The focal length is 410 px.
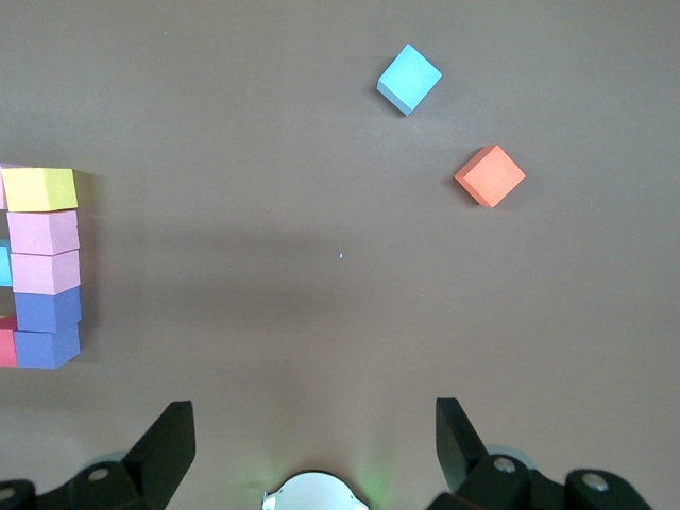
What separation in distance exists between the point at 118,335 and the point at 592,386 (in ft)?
2.608

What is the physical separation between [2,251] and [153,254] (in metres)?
0.210

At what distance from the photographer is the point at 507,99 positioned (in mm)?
591

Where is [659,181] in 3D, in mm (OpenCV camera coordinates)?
(473, -113, 607)

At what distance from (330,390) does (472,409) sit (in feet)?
0.792

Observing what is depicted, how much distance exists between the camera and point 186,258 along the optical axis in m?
0.653

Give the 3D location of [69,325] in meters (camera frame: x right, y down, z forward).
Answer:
(-0.436, 0.110, 0.652)

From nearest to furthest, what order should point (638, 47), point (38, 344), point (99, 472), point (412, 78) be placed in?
point (99, 472) < point (412, 78) < point (638, 47) < point (38, 344)

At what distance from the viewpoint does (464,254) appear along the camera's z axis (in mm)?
640

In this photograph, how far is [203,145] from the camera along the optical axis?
2.025 feet

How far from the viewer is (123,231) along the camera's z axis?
2.125 ft

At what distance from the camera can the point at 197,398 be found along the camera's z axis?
70.3 cm

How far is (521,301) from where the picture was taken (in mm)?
652

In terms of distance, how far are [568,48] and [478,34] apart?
129mm

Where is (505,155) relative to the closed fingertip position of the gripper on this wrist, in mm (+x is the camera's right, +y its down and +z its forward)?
(230, -196, 388)

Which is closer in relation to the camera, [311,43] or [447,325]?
[311,43]

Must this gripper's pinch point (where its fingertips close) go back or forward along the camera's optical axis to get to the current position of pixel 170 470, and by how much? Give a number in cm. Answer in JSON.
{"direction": "back", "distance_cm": 3.5}

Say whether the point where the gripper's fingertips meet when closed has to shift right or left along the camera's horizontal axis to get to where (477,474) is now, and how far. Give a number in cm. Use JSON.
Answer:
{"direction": "right", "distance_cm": 4.5}

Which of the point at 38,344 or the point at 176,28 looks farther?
the point at 38,344

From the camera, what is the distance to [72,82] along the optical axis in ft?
1.982

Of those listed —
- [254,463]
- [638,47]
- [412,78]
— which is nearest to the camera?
[412,78]

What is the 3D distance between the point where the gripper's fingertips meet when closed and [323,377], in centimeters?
54.5

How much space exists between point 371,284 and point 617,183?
0.400 metres

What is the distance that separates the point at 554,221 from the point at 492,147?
0.536 feet

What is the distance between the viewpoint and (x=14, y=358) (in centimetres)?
63.0

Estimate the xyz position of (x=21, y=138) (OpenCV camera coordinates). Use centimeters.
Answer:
(-49.1, -18.1, 62.3)
